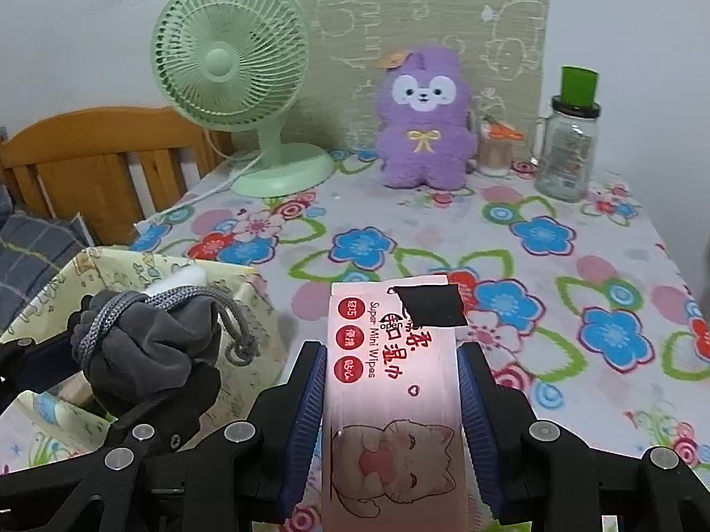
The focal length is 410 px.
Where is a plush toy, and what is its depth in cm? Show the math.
Pixel: (425, 142)
Opposite edges: (380, 118), (467, 118)
Span in the image = 467 - 380 = 87 px
Actual span ≈ 12.6 cm
Depth = focal length · actual span / span in the image = 410 · 12.6 / 87 = 59.4 cm
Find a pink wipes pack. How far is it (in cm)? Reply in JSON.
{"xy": [395, 489], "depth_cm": 9.5}
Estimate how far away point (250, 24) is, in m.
0.402
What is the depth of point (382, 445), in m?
0.101
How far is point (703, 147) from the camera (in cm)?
57.4
